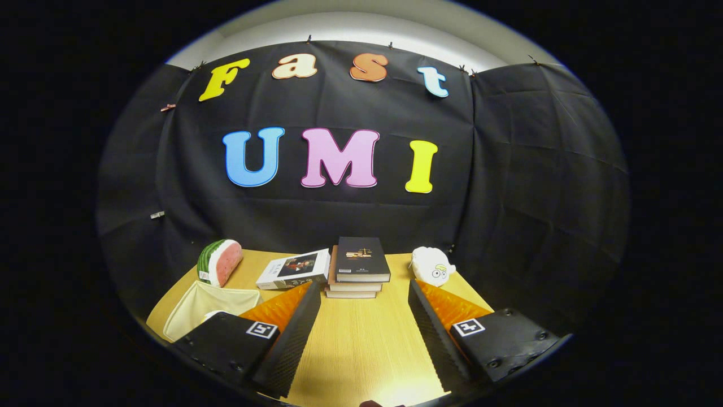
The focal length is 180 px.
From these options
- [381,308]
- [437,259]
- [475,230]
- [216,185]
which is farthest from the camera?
[475,230]

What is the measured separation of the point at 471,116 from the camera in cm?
87.5

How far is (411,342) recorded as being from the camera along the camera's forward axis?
350 mm

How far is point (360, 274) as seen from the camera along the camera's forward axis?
505 millimetres

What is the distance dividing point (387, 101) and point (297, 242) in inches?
37.09

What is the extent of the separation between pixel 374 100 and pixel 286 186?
2.096 ft

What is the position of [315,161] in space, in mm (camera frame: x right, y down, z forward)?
(-240, -260, 801)

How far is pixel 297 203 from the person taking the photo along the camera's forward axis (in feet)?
2.774

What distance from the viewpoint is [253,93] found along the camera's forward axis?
0.610 metres

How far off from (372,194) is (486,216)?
68.0cm

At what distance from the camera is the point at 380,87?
0.735 metres

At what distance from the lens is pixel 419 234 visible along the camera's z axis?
104.4 cm

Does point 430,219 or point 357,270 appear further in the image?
point 430,219

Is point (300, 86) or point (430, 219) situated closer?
point (300, 86)

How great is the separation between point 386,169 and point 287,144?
497 mm

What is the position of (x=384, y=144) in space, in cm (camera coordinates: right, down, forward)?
(8.3, -36.8, 84.2)

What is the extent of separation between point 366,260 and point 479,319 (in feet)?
1.752

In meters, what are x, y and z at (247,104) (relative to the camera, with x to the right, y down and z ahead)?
(-0.603, -0.611, 0.625)

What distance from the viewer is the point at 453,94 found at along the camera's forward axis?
806mm

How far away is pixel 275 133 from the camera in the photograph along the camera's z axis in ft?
2.348

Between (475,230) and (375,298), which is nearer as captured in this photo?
(375,298)

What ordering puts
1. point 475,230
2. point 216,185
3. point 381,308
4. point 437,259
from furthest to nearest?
point 475,230
point 216,185
point 437,259
point 381,308

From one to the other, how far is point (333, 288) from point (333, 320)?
0.120 meters
